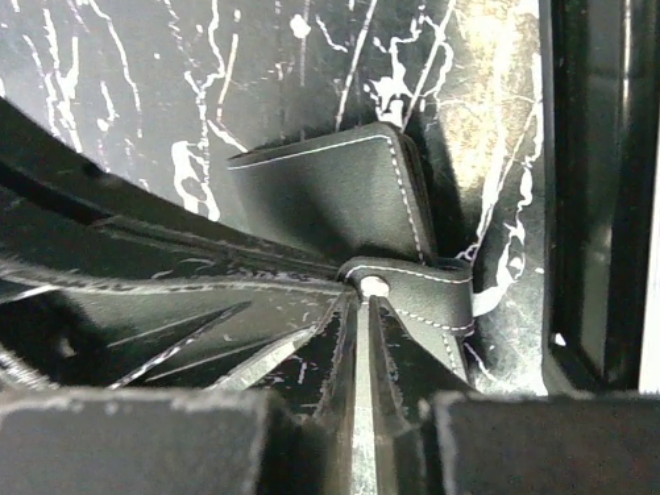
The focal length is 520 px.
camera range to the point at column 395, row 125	15.2cm
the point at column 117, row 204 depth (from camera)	13.5cm
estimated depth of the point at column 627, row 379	9.3cm
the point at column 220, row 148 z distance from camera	20.7cm
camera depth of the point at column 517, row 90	12.6cm
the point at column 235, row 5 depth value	17.0cm
